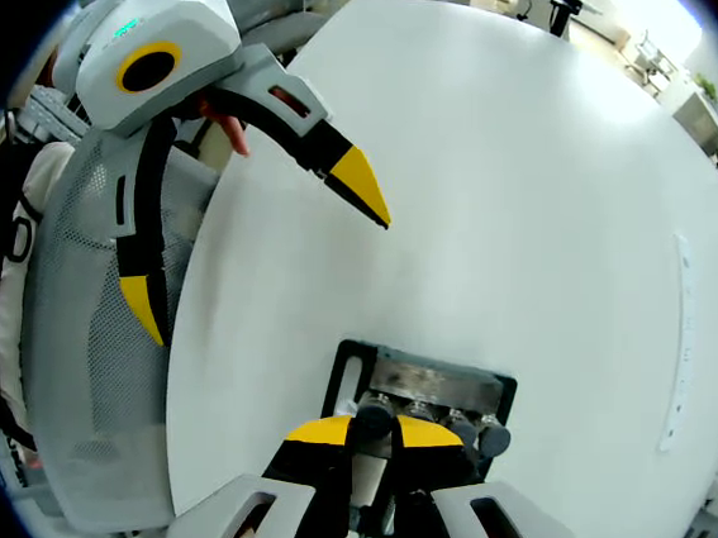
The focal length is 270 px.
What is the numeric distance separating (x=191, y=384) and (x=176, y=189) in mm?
190

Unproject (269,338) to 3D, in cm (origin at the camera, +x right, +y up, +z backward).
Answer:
(-7.1, -5.4, -19.8)

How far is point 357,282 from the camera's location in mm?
200

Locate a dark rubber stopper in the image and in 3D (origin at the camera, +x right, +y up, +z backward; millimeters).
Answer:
(372, 418), at (6, -71, -114)

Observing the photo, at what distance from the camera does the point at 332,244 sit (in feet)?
0.69

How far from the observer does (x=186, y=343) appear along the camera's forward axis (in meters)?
0.21

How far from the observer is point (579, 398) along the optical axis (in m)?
0.15

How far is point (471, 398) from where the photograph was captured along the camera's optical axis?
13.2 centimetres

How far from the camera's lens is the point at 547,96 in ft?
0.76

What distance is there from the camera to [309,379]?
18.7 centimetres

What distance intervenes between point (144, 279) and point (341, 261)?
139 mm

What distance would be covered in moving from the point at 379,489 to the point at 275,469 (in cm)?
12.5

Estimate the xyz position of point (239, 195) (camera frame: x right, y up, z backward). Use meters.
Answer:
(-0.114, 0.072, -0.234)

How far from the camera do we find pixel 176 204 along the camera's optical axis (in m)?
0.23

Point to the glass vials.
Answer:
[461, 424]

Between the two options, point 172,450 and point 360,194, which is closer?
point 360,194

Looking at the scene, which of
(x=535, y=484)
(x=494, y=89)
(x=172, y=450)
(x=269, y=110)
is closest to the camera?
(x=269, y=110)

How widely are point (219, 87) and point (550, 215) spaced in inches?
10.33

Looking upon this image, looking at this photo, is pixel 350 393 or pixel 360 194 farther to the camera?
pixel 350 393
